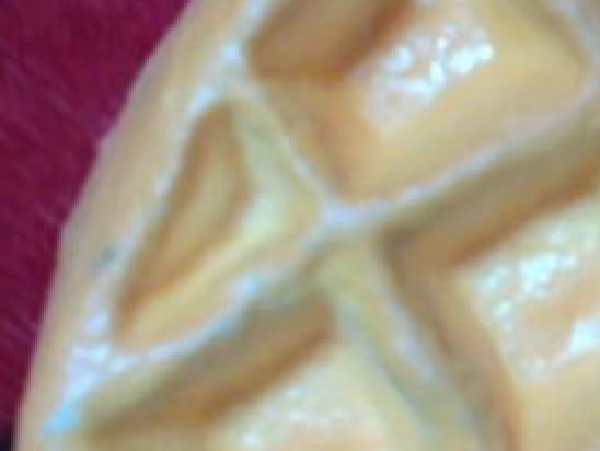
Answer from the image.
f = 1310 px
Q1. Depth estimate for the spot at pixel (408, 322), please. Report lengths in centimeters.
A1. 8.6 cm

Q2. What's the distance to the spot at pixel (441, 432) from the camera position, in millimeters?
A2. 85 mm

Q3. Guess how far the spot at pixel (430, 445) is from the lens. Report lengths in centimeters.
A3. 8.5 cm

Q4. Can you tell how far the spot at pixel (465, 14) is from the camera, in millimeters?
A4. 89 mm

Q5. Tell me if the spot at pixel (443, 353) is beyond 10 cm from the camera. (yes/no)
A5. no

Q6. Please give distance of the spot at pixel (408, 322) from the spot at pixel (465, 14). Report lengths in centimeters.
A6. 2.2 cm

